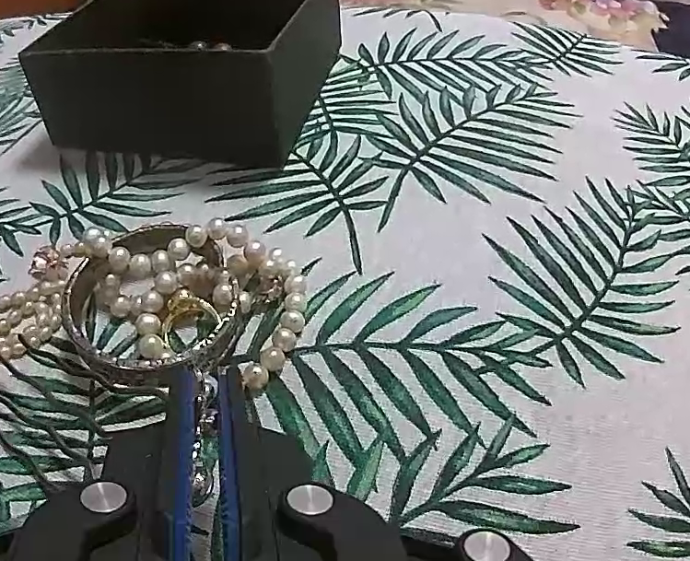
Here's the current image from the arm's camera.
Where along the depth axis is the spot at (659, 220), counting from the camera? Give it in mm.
Its depth is about 221 mm.
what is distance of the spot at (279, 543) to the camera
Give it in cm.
Estimated at 8 cm.
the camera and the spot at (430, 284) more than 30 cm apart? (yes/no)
no
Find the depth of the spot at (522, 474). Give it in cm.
Roughly 15 cm.
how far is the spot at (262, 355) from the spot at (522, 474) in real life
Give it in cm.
The distance is about 9 cm.
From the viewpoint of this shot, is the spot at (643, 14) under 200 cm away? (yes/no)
yes
